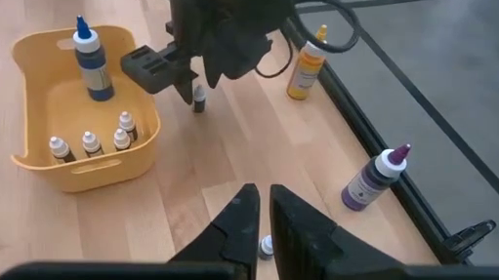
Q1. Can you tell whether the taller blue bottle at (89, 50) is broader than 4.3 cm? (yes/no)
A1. No.

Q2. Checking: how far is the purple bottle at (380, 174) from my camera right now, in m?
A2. 0.331 m.

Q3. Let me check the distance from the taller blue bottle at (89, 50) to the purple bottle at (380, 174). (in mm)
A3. 357 mm.

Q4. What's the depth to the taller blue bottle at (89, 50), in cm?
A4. 37.3 cm.

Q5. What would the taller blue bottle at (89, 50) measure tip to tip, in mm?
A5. 112 mm.

